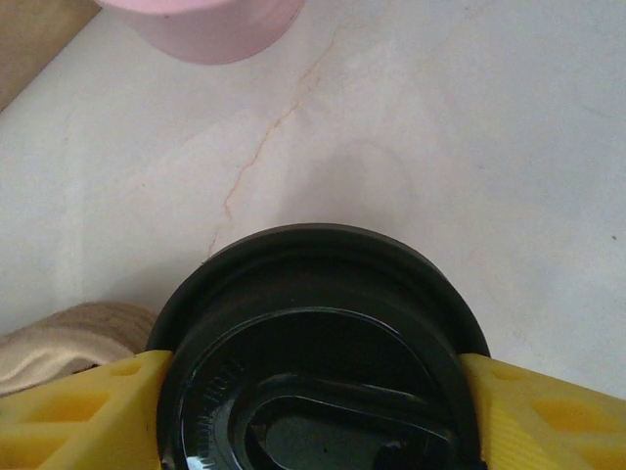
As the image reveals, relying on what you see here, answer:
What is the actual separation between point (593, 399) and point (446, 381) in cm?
2.5

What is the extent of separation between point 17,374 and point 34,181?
0.114 meters

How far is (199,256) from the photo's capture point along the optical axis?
8.22 inches

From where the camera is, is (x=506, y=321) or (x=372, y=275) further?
(x=506, y=321)

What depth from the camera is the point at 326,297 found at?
77mm

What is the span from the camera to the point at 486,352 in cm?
9.6

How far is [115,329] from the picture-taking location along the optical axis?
0.145m

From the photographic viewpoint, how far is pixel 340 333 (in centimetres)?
8.0

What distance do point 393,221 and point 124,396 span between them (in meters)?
0.155

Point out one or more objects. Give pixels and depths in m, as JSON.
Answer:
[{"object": "black coffee lid", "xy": [313, 324], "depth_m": 0.080}]

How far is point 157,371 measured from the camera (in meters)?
0.082

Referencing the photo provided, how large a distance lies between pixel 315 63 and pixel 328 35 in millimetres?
14

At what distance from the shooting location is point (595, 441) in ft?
0.191

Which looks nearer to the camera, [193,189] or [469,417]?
[469,417]

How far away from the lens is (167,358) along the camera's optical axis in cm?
8.7

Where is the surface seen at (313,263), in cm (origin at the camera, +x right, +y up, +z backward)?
(0.1, -0.6, -8.6)

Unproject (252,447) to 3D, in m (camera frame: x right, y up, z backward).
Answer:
(-0.013, -0.047, -0.085)

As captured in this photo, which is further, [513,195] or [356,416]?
[513,195]
